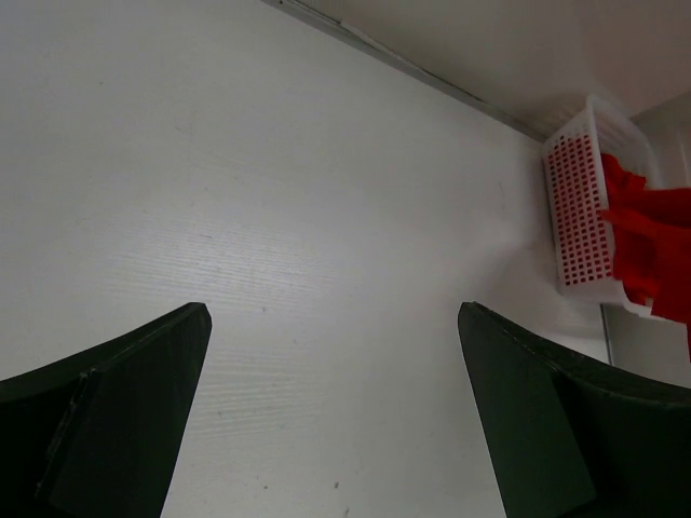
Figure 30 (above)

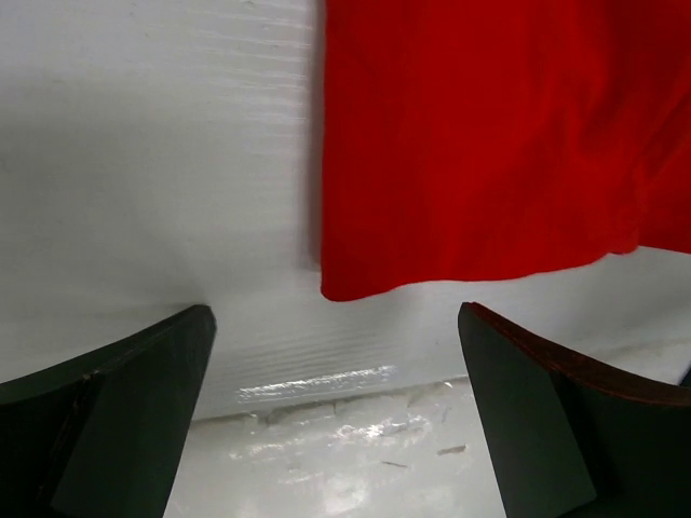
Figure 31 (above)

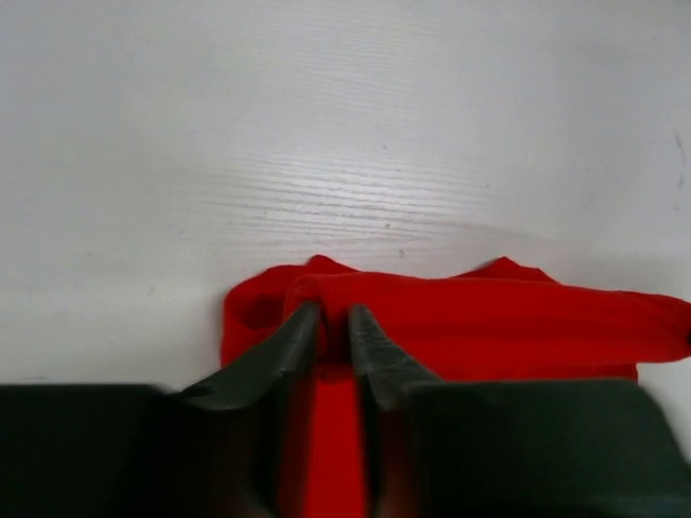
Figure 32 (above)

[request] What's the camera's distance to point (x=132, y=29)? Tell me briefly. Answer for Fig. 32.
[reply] Point (x=132, y=29) has a depth from the camera of 21.8 cm.
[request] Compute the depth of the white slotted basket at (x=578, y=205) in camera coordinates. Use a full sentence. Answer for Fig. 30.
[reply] The picture puts the white slotted basket at (x=578, y=205) at a depth of 65.2 cm.
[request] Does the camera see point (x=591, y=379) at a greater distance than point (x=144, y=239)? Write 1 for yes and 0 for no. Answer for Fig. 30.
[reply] 0
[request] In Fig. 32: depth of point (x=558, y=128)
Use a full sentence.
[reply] As far as I can tell, point (x=558, y=128) is 29.6 cm from the camera.
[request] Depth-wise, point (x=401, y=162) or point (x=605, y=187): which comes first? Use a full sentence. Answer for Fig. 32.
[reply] Checking point (x=401, y=162) against point (x=605, y=187), the one with less depth is point (x=401, y=162).
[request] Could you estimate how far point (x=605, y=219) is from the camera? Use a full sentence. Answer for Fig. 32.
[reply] As far as I can tell, point (x=605, y=219) is 30.6 cm from the camera.
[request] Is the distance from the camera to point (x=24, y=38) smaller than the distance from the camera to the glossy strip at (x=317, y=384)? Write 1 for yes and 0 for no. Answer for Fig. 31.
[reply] 1
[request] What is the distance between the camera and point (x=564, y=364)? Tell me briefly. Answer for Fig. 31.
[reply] Point (x=564, y=364) appears at a camera distance of 8.8 cm.
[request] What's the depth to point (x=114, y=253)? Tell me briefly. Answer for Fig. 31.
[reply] The camera sees point (x=114, y=253) at a depth of 13.0 cm.
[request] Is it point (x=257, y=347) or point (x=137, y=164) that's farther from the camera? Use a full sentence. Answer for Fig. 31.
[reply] Between point (x=137, y=164) and point (x=257, y=347), the one that lies farther from the camera is point (x=257, y=347).
